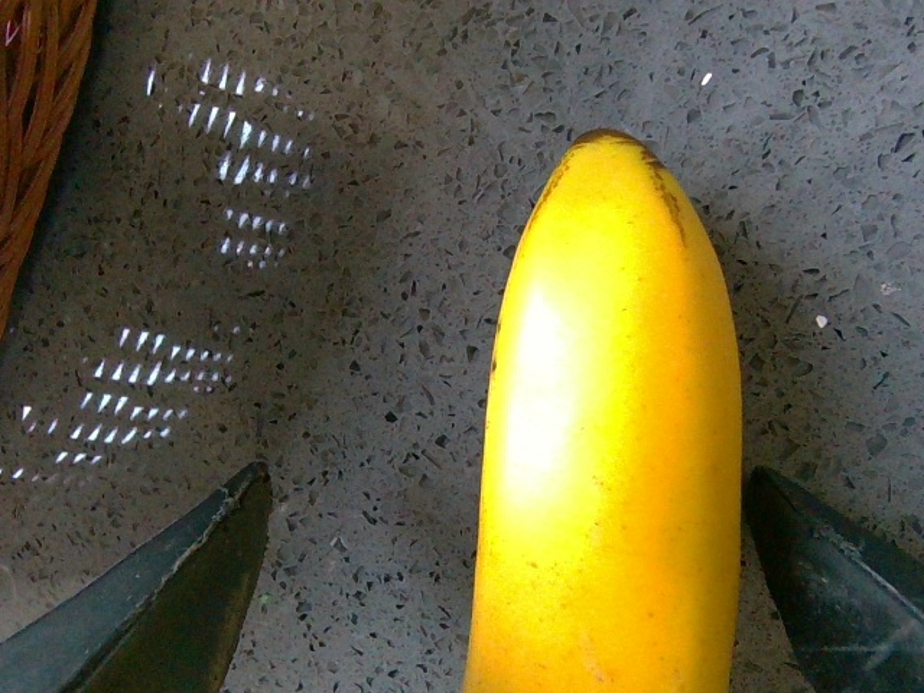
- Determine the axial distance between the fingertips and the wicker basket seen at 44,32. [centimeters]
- In the pointing direction, the distance still to close between the jaws and the wicker basket seen at 44,32 is 5.8 centimeters.
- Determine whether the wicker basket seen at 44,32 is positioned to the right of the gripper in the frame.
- Nope.
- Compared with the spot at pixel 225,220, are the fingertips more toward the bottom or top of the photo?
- The fingertips are nearer the bottom of the photo than the spot at pixel 225,220.
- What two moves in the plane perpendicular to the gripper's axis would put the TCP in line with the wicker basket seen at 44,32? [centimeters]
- To line the gripper up with the wicker basket seen at 44,32 in its own frame, it should move 9.3 centimeters to the left and 6.8 centimeters up.
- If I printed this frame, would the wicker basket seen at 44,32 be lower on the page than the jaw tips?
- Nope.
